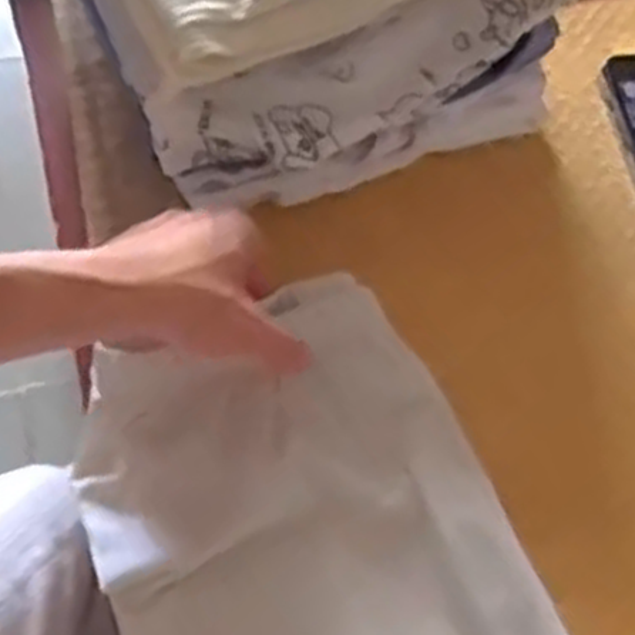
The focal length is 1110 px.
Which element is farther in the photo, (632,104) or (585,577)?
(632,104)

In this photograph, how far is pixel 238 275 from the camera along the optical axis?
1.509 ft

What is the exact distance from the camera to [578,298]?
58.1 centimetres

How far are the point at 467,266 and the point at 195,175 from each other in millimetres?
150

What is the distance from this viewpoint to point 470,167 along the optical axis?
2.001 ft

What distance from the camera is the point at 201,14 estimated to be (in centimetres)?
48.1

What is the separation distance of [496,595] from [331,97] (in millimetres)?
247

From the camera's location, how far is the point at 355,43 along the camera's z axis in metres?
0.542

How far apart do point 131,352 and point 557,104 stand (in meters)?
0.290

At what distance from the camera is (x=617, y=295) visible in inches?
22.97

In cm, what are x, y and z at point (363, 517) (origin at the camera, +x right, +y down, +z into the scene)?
(2.0, 8.9, 50.7)

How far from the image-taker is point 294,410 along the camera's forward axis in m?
0.519

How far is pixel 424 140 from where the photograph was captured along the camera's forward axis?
1.923 ft

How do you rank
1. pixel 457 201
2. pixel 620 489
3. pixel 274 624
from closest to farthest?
1. pixel 274 624
2. pixel 620 489
3. pixel 457 201

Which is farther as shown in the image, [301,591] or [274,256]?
[274,256]

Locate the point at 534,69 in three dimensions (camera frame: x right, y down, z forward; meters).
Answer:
(0.119, -0.136, 0.608)

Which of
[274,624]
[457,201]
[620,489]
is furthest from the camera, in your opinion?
[457,201]

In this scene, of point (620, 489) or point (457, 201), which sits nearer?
point (620, 489)

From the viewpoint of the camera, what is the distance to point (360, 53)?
0.546 metres

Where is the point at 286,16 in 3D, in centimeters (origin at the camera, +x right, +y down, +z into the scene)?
(-1.4, -13.8, 50.1)

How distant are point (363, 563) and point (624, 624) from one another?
123mm

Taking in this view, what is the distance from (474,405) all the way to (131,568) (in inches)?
7.27

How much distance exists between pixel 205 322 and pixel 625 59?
0.341 m
